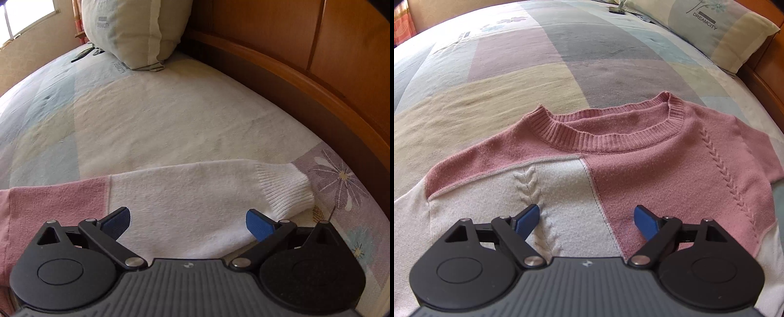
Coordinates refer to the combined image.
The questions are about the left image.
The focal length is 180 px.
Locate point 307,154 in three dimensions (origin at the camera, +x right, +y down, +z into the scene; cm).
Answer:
(14.9, -1.7, 19.3)

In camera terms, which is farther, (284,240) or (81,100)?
(81,100)

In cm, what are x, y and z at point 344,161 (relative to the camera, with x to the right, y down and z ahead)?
(22.7, -0.9, 19.2)

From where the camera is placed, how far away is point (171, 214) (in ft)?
0.54

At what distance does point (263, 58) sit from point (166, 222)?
286 mm

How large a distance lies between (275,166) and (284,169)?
11mm

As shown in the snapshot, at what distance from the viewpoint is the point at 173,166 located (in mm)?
199

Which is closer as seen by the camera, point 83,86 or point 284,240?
point 284,240

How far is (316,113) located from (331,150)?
5.9 centimetres

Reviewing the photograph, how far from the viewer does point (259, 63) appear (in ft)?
0.83

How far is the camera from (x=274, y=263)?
5.3 cm

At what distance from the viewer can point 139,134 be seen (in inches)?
9.48

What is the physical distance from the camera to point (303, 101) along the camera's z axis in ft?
0.72

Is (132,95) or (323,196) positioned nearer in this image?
(323,196)

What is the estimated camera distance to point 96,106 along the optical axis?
0.30 metres

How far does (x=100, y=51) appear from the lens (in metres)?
0.60

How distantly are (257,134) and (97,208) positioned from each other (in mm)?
210
